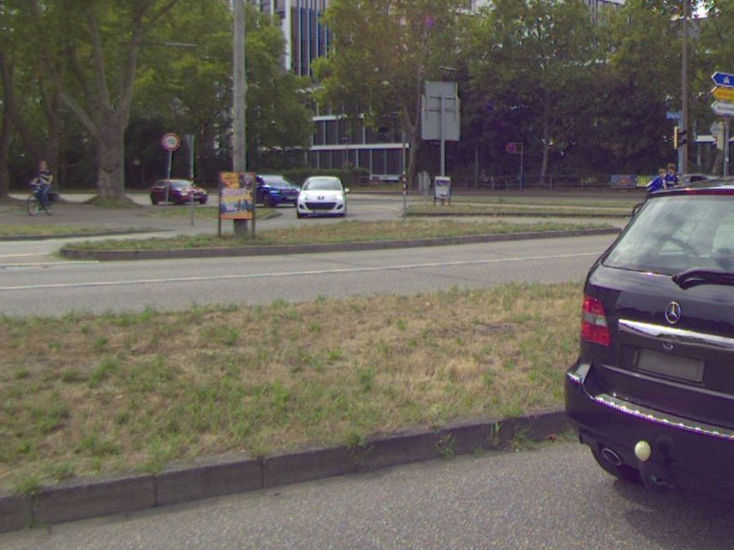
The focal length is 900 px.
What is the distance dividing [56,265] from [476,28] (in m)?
45.5

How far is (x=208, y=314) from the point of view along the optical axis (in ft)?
24.4

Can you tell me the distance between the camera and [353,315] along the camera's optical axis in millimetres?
7573

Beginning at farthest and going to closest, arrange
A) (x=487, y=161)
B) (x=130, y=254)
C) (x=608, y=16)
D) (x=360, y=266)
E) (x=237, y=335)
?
(x=487, y=161) → (x=608, y=16) → (x=130, y=254) → (x=360, y=266) → (x=237, y=335)

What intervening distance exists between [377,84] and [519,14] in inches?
549

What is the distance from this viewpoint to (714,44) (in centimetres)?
4256

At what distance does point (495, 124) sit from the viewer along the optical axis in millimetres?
58048

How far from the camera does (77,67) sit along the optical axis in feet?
158

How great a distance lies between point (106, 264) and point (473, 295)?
6.79m

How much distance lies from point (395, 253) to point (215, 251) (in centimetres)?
307

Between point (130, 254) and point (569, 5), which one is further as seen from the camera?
point (569, 5)

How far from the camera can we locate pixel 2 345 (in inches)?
255

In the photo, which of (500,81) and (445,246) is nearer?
(445,246)

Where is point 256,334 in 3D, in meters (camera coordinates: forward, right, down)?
(6.84, -0.76, 0.40)

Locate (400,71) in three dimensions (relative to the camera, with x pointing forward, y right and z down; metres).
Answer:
(63.90, 2.40, -13.94)

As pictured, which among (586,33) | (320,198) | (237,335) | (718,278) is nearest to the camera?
(718,278)

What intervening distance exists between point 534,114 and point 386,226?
3766 centimetres

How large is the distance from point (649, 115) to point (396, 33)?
68.4 ft

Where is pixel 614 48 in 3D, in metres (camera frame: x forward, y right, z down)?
(46.43, 13.27, -11.78)

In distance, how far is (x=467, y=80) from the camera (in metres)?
60.6

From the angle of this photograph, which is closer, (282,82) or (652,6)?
(652,6)

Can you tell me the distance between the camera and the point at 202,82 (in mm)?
74470

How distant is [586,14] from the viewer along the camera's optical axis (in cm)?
5343
